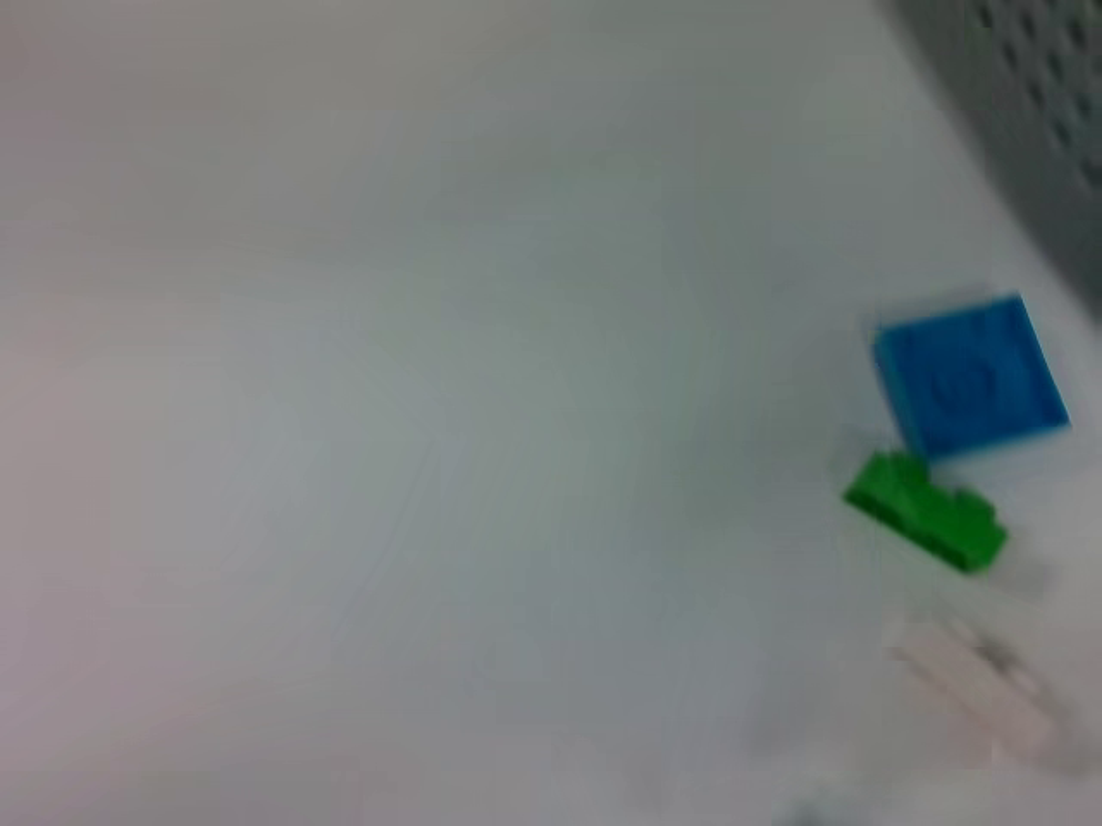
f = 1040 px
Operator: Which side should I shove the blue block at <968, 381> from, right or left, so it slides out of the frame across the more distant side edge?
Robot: Right
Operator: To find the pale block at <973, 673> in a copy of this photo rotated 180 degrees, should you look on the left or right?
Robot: Left
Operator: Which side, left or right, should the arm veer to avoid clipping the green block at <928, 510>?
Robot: Left
